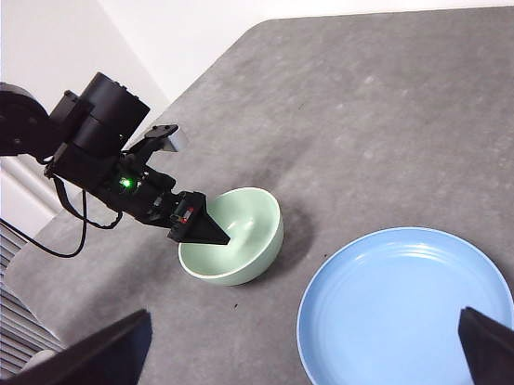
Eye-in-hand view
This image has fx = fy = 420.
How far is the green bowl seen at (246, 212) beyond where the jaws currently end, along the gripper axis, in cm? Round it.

~42 centimeters

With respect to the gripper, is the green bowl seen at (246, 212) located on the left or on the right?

left

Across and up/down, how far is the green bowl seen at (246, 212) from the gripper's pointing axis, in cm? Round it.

left by 8 centimeters; down by 12 centimeters

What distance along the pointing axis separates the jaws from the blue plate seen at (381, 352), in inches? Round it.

~9 inches

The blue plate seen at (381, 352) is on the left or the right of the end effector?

right

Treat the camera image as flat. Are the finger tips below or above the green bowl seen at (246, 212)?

below

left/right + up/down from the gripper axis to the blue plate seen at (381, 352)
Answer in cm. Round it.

right by 7 centimeters; down by 18 centimeters

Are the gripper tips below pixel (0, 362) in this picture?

no

